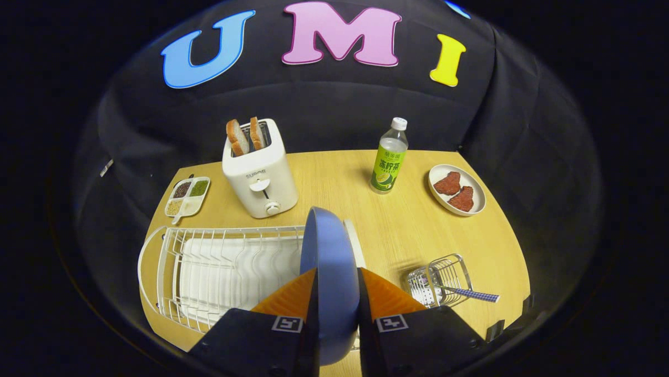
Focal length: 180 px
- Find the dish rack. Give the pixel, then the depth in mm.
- [202, 269], 273 millimeters
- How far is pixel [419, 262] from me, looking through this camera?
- Roughly 316 millimeters.
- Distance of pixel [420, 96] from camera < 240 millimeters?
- No.
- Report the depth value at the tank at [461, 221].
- Not in frame.
